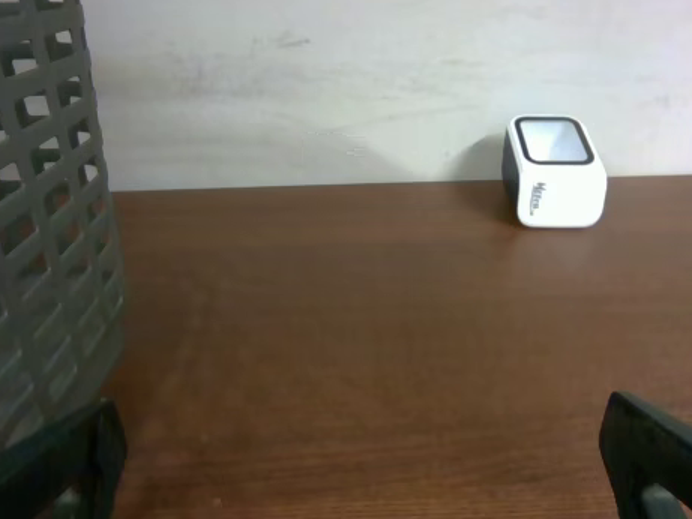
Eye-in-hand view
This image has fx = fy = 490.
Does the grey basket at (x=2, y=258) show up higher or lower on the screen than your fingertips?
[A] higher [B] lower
A
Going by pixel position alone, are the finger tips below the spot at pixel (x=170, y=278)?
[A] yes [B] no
A
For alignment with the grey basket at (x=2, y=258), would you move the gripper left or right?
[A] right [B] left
B
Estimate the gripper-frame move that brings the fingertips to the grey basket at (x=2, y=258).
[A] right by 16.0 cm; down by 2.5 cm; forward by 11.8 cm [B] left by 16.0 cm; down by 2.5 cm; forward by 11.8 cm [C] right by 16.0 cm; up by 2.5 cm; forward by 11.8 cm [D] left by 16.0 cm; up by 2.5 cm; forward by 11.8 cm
B
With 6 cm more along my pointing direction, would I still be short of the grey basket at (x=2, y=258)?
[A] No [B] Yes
B
